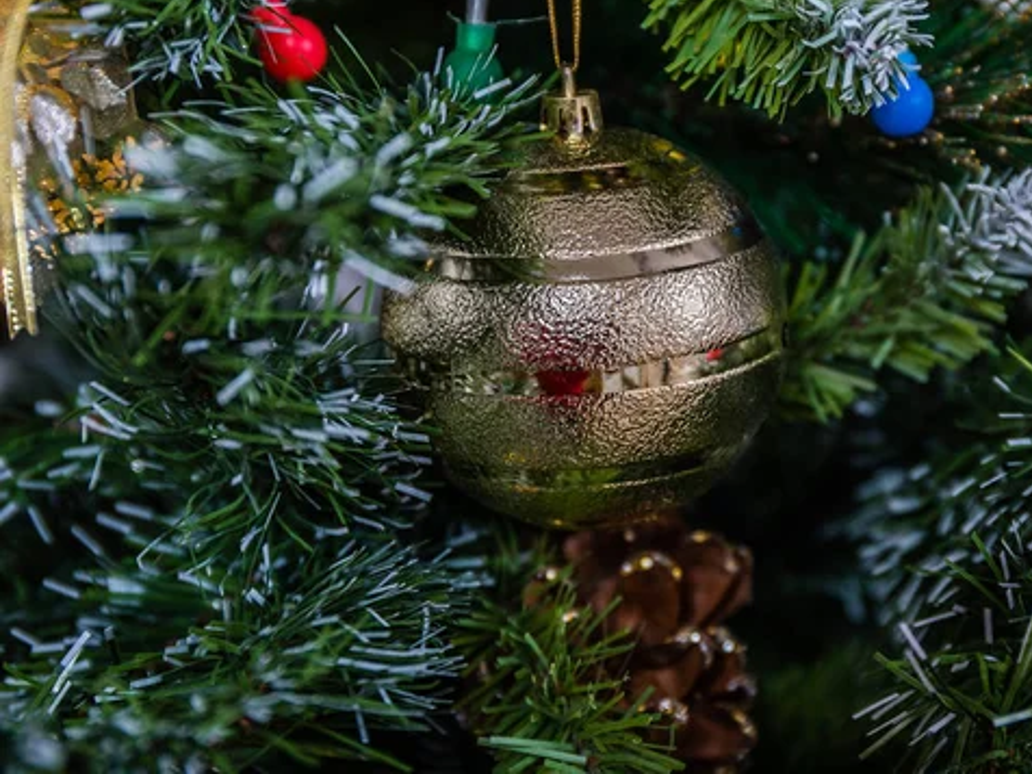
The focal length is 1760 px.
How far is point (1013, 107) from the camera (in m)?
0.312
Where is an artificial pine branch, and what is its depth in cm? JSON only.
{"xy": [324, 176], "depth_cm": 23.2}
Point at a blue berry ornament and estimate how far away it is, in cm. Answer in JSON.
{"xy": [907, 105], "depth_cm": 29.7}
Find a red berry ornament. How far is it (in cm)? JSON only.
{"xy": [289, 44], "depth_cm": 27.4}
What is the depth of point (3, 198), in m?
0.253
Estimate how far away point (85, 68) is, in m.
0.259
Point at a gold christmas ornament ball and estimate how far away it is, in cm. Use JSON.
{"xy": [595, 328], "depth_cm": 25.9}
